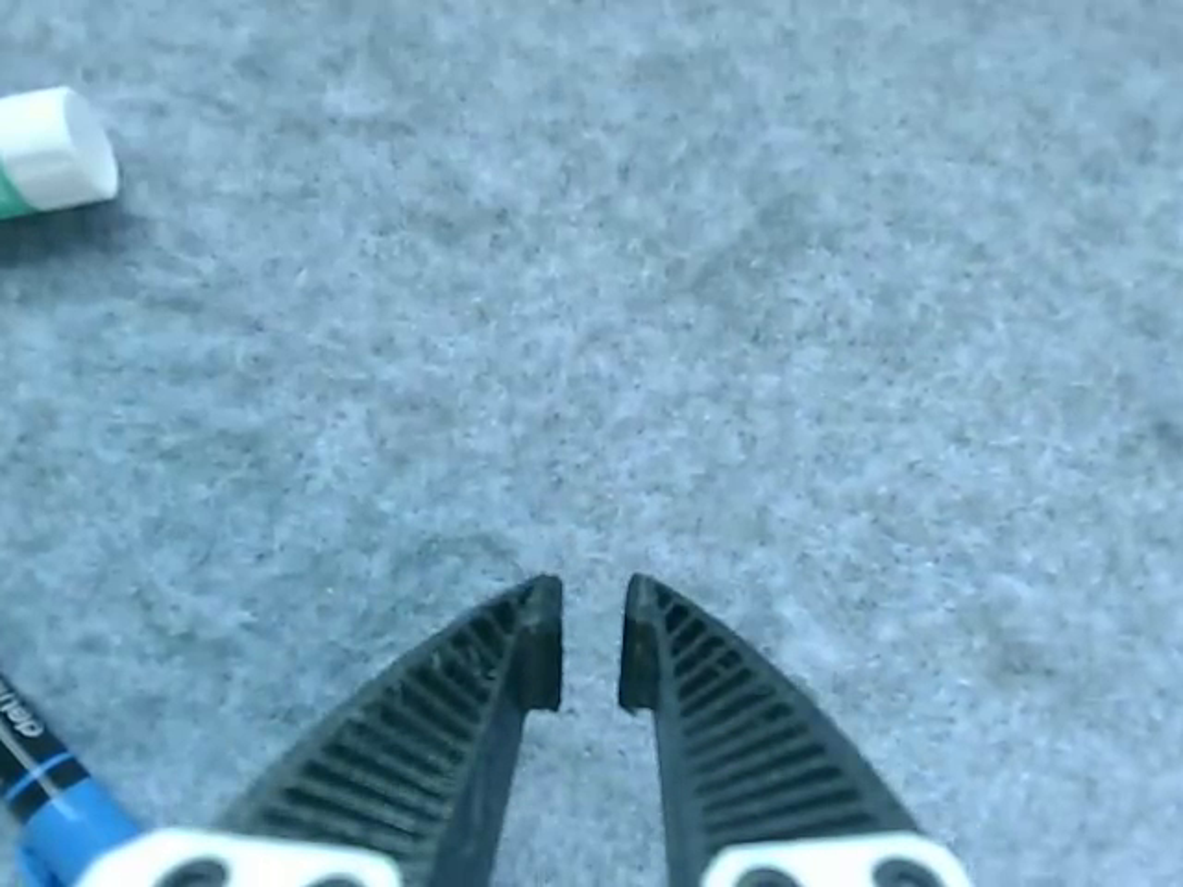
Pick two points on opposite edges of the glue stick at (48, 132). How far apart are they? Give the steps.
Real size ≈ 2.0 cm
Edge pixels: (41, 91), (62, 209)
Size in pixels = √((62 − 41)² + (209 − 91)²) = 120 px
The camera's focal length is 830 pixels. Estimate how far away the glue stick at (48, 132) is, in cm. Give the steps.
Distance = focal length × real size ÷ size in pixels = 830 × 2.0 ÷ 120 = 13.8 cm
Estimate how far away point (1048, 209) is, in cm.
17.4
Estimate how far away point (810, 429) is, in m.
0.159
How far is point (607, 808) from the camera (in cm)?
14.0
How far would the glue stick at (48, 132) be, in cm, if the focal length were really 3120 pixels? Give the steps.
Distance = focal length × real size ÷ size in pixels = 3120 × 2.0 ÷ 120 = 52.0 cm
